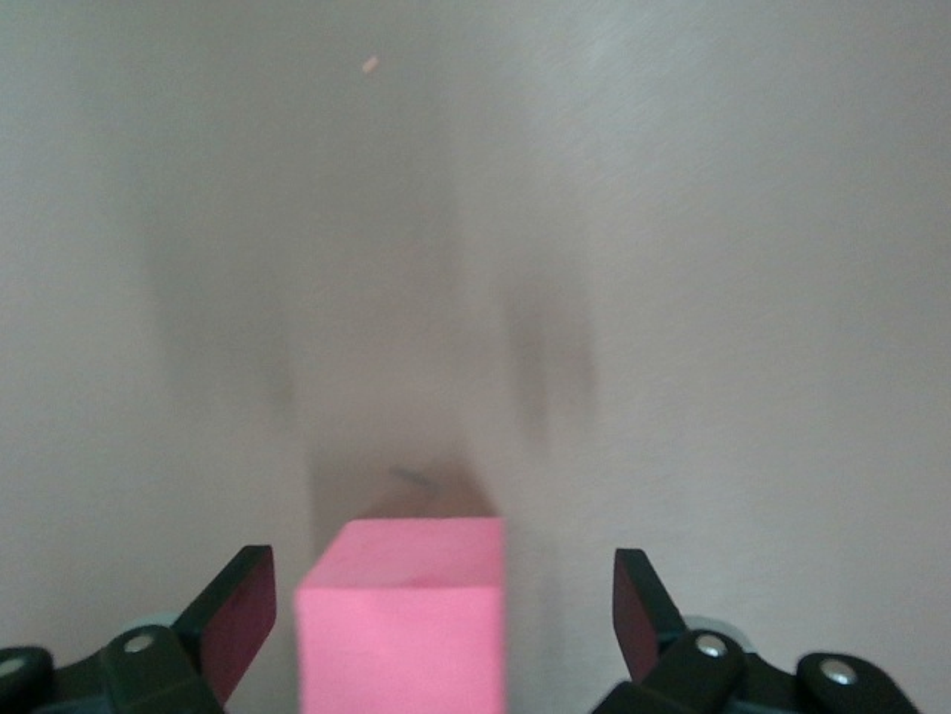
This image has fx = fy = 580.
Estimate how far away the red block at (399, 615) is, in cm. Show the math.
Physical span ≈ 6.0 cm
Opposite edges: (296, 615), (502, 615)
Span in pixels = 502 - 296 = 206 px
Distance from the camera = focal length * physical span / span in pixels = 580 * 6.0 / 206 = 16.9 cm
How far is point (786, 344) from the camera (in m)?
0.21
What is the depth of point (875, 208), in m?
0.20
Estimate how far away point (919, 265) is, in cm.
20.4
